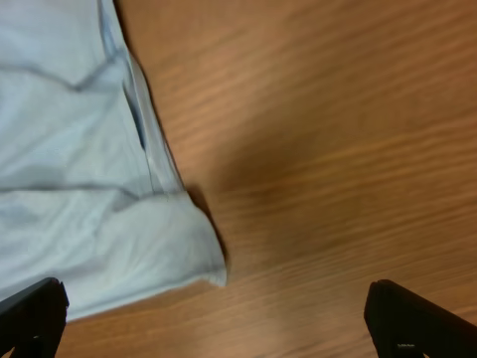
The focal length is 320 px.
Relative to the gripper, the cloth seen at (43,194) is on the left.
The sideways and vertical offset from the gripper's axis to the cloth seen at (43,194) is 0.159 meters left and 0.065 meters down.
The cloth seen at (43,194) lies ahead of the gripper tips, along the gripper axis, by 0.188 meters.
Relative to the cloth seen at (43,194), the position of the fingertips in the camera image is lower.
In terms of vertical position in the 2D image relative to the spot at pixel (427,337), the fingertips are further up.
